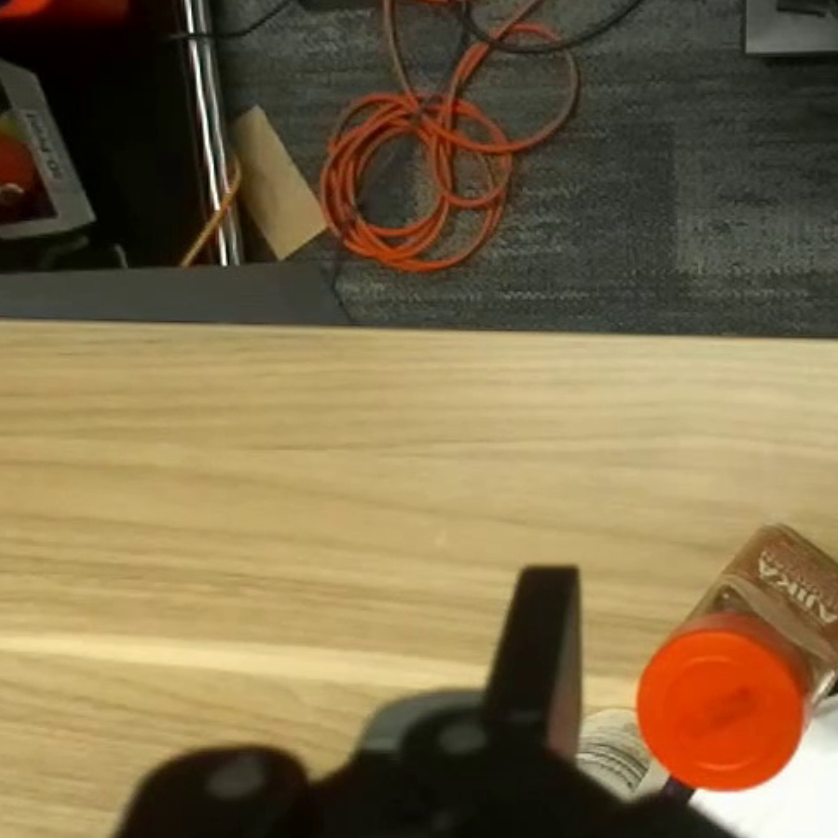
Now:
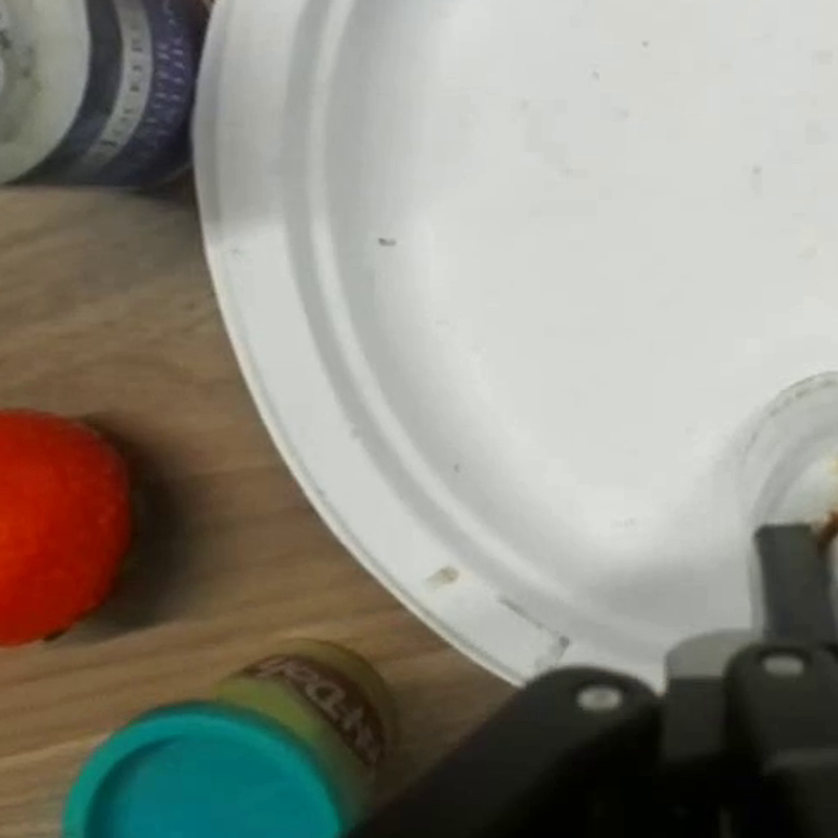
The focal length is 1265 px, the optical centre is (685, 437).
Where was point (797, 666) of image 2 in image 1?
on the gripper
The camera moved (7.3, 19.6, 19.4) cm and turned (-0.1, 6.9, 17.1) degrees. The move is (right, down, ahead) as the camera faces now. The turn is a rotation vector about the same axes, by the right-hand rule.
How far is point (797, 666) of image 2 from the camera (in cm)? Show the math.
Match in image 1: it moves with the camera, so can't triangulate
Depth ≈ 12.7 cm
